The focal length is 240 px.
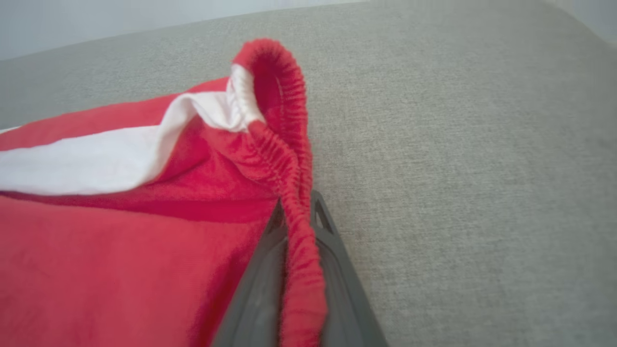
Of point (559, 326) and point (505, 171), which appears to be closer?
point (559, 326)

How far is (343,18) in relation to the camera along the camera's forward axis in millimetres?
232

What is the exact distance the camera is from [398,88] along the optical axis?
166 millimetres

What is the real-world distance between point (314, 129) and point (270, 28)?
0.474 feet

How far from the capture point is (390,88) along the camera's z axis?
167mm

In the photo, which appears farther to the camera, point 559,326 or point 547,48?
point 547,48

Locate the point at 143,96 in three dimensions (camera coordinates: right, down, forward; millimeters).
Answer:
(-126, -58, 178)

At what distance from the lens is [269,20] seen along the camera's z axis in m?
0.243

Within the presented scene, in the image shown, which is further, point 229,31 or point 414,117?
point 229,31

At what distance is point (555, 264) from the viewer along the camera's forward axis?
0.337 feet

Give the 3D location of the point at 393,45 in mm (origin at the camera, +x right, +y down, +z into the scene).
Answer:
(71, -107, 197)

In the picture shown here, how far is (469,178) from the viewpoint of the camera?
12.7cm

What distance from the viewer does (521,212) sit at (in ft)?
0.381

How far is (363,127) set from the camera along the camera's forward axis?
14.8 cm

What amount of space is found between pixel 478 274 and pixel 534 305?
0.081 feet

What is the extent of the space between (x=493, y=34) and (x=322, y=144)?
199 mm

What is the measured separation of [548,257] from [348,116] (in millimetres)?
124
